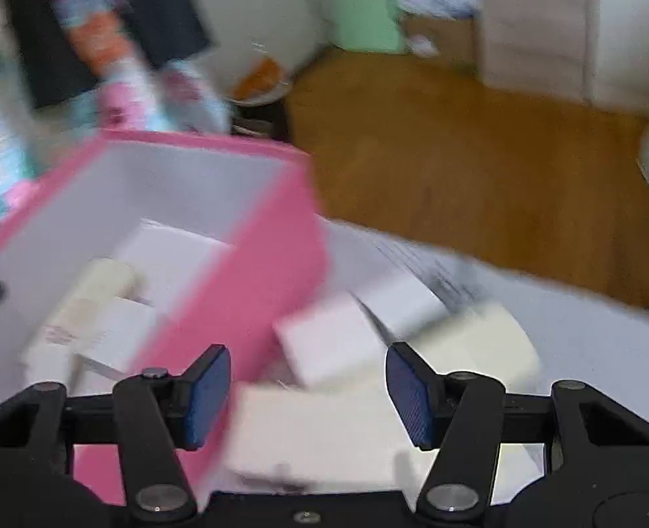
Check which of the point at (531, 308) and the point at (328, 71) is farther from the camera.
The point at (328, 71)
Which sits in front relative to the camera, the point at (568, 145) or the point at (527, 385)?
The point at (527, 385)
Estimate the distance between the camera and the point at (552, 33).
About 1590 millimeters
